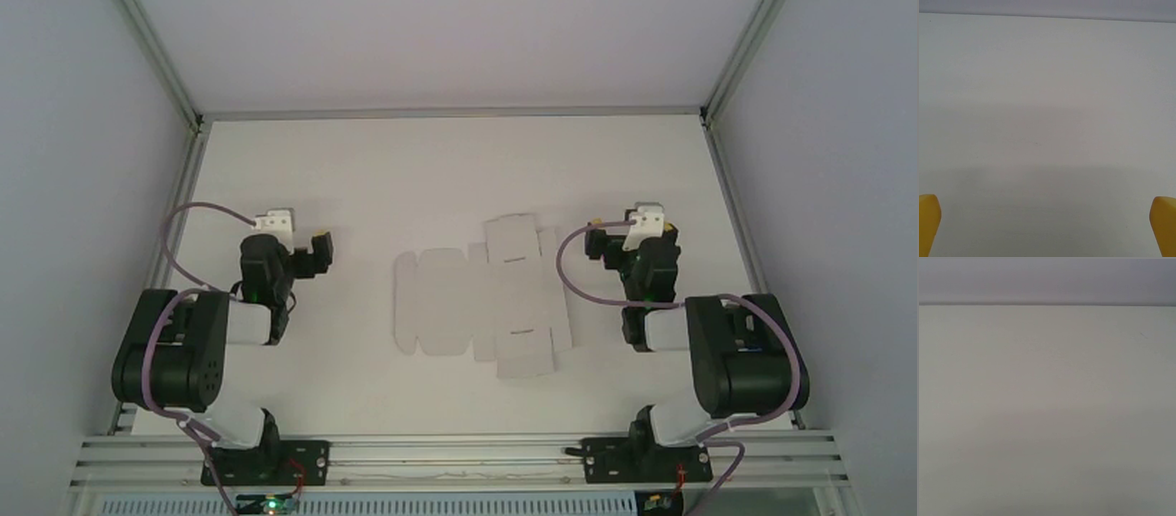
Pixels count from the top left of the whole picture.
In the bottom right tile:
Give the depth of the spot at 964,380 relative to the camera. Use centimetres. Roughly is fine.
=> 30 centimeters.
How far away does the spot at 1004,436 sit from the point where this was shot (centimetres)? Roughly is fine.
=> 25 centimeters.
depth of the spot at 938,260
Use centimetres. Roughly is fine.
=> 42 centimeters.
What is the direct line distance between the spot at 1142,263 and the spot at 1004,436 (centimetres)? Roughly is fine.
=> 35 centimeters.
camera to the spot at 1042,355 distance pls
Use centimetres. Roughly is fine.
=> 34 centimeters.
